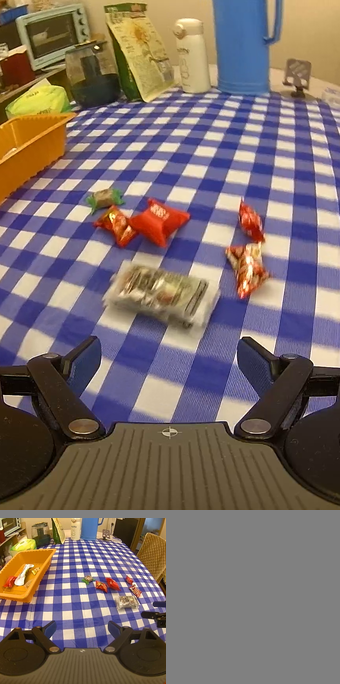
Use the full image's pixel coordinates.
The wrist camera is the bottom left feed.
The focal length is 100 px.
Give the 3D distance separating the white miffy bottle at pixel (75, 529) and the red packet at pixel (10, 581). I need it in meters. around 0.516 m
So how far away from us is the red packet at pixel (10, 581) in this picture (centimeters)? around 28.0 cm
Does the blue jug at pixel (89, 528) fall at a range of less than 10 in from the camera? no
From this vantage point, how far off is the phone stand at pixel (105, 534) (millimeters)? around 592 mm
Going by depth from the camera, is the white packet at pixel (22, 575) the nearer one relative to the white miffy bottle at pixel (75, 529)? yes
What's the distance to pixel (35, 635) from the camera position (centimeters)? around 7.5 cm
